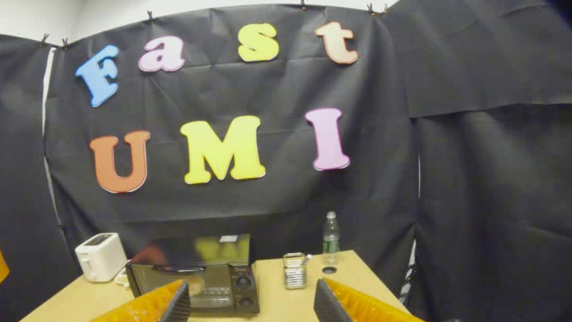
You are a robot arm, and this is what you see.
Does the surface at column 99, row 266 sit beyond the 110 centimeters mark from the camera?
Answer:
no
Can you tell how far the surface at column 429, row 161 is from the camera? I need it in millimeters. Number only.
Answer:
1101
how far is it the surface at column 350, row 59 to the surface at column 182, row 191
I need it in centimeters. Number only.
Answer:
114.2
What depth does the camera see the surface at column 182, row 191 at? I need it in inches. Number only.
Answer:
41.5
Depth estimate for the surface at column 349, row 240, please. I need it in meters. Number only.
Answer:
1.129
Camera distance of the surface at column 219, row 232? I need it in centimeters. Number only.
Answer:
104.9
